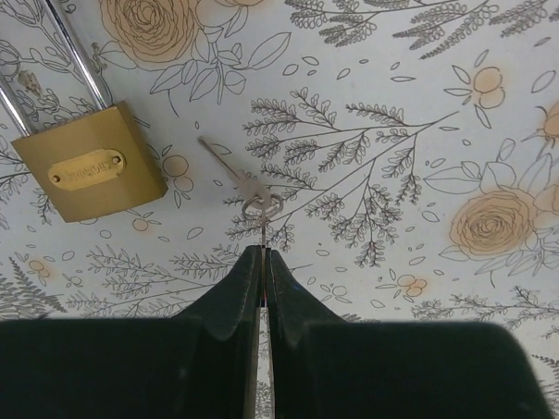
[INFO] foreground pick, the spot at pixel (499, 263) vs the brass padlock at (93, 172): The brass padlock at (93, 172)
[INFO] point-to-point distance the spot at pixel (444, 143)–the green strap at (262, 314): No green strap in view
